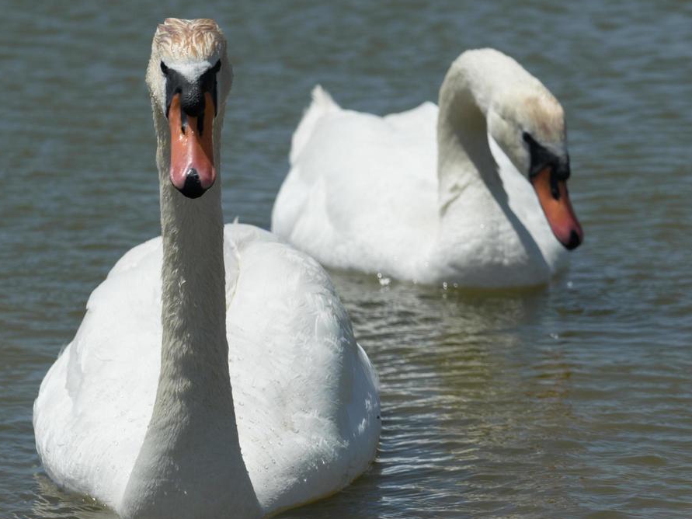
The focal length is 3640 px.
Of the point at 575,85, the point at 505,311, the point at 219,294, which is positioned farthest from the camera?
the point at 575,85

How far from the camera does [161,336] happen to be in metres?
14.8

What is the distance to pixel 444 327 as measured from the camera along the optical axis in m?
19.4

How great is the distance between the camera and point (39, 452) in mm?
15189

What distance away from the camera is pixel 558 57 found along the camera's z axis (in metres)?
27.4

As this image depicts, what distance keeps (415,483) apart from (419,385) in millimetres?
2468

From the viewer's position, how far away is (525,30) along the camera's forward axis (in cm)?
2846

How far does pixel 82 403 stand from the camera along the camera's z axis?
14.7m

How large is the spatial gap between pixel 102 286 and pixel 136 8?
45.3ft

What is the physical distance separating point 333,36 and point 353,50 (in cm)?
50

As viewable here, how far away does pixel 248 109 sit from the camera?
85.1 ft

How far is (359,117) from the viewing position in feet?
75.9

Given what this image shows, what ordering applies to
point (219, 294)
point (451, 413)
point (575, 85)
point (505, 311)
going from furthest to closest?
point (575, 85)
point (505, 311)
point (451, 413)
point (219, 294)

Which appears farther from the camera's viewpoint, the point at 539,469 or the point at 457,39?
the point at 457,39

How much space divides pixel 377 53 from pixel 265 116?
2475mm

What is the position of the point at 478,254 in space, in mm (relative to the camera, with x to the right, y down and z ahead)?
(745, -28, 20535)

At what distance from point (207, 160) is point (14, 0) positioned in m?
18.8

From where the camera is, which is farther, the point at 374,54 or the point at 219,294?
the point at 374,54

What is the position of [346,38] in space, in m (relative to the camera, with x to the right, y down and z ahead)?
(0.00, -1.72, 28.28)

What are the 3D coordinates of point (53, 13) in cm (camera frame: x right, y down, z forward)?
(-240, -202, 2985)

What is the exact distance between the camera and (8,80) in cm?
2685

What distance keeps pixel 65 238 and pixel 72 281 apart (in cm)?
131

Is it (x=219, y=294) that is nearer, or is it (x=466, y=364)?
(x=219, y=294)
